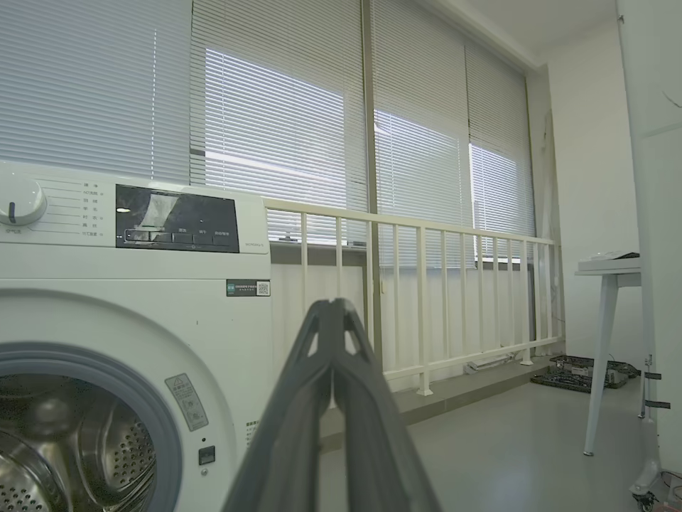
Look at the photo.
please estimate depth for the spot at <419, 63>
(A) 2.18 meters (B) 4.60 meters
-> (A) 2.18 meters
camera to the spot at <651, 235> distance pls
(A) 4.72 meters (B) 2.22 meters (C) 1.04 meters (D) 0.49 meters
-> (C) 1.04 meters
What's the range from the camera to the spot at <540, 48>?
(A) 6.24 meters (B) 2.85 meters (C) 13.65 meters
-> (B) 2.85 meters
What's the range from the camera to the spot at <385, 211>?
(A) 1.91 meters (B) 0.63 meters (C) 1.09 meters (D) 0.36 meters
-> (A) 1.91 meters
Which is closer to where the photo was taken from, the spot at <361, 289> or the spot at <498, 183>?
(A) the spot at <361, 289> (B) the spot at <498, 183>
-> (A) the spot at <361, 289>
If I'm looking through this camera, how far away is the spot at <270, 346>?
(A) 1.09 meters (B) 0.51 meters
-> (B) 0.51 meters
